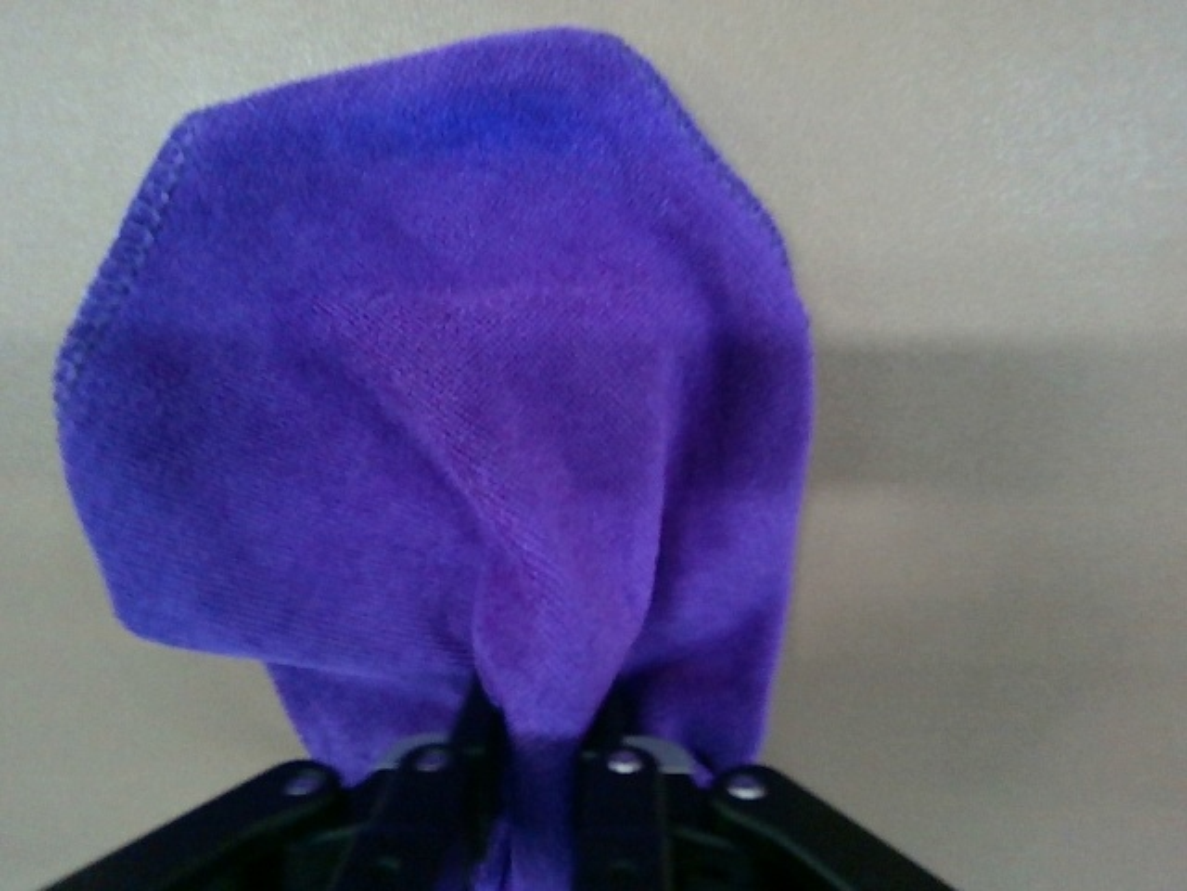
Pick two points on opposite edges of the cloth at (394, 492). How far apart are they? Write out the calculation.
Real span ≈ 13.9 cm
Edge pixels: (100, 565), (809, 391)
Span in the image = √((809 - 100)² + (565 - 391)²) = 730 px
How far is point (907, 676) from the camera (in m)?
0.160
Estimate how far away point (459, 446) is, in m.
0.121
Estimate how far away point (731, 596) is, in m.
0.138
